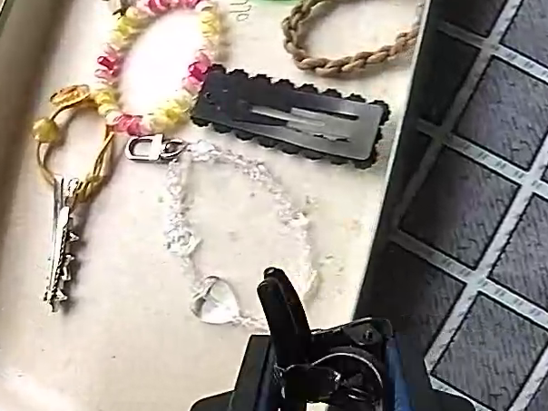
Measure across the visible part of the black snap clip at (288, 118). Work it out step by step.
True size ≈ 2.7 cm
Opposite edges: (281, 149), (296, 85)
Apparent size = √((296 − 281)² + (149 − 85)²) = 66 px
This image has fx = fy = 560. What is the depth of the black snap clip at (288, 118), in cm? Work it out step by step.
Depth = focal length × true size / apparent size = 560 × 2.7 / 66 = 22.9 cm
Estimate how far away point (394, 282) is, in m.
0.214
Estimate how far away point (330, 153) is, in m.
0.213
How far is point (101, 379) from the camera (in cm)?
23.5
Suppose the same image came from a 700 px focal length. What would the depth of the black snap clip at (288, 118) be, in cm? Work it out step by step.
Depth = focal length × true size / apparent size = 700 × 2.7 / 66 = 28.6 cm
